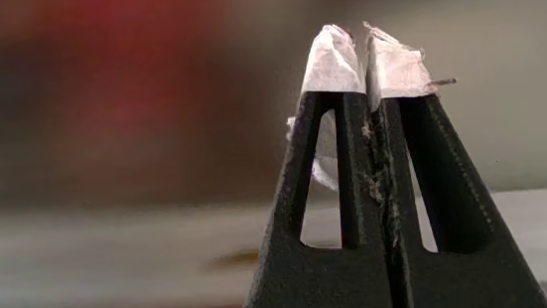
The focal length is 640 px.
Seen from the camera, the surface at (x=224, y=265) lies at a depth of 49.1 centimeters.
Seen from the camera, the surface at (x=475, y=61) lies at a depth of 46.4 centimeters.
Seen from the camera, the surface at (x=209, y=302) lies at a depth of 50.6 centimeters.
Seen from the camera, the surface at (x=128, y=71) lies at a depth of 43.0 centimeters.
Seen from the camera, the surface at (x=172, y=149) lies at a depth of 46.4 centimeters.
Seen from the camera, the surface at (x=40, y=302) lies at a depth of 47.9 centimeters.
